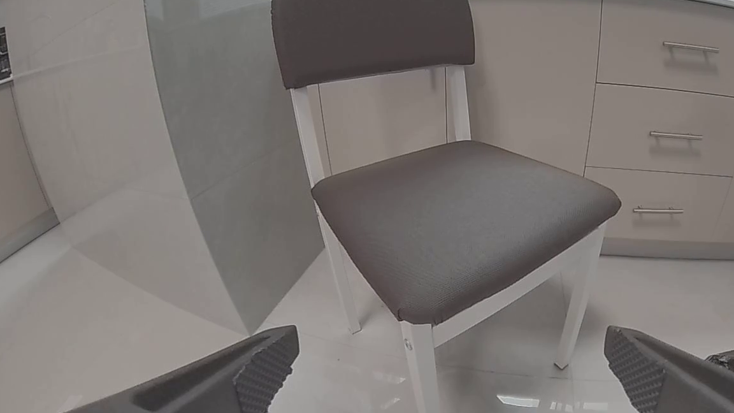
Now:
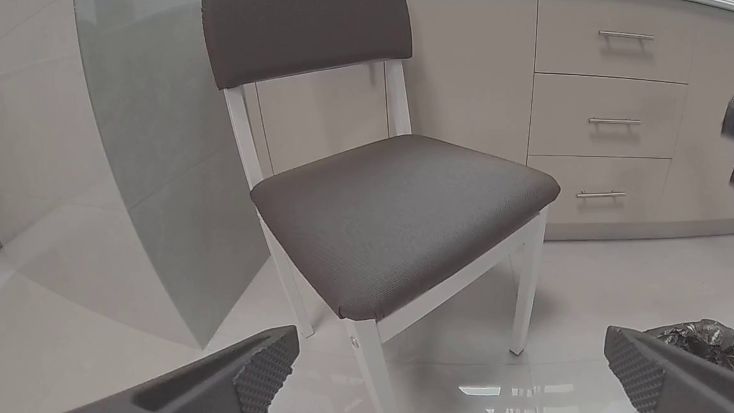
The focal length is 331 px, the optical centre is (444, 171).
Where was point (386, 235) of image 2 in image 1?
[446, 241]
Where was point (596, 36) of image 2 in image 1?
[659, 46]
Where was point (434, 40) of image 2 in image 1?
[495, 47]
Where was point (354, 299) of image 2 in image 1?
[414, 303]
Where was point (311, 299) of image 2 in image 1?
[364, 297]
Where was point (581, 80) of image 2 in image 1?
[643, 92]
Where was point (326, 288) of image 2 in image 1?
[386, 290]
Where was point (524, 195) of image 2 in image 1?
[584, 208]
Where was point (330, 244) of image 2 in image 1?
[391, 246]
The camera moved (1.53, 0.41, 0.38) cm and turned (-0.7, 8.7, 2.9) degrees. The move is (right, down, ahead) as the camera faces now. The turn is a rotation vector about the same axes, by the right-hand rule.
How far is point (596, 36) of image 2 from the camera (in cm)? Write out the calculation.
Same point in image 1: (659, 46)
Lens distortion: too large to triangulate
Depth ≈ 74.3 cm
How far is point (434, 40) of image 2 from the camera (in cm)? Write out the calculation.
Same point in image 1: (495, 47)
Lens distortion: small
Corrected for the turn = (495, 47) rotated by (0.7, -8.7, -2.9) degrees = (438, 43)
Disparity in x = 438 − 434 = 4 px, too small to triangulate
Depth ≈ 77.6 cm
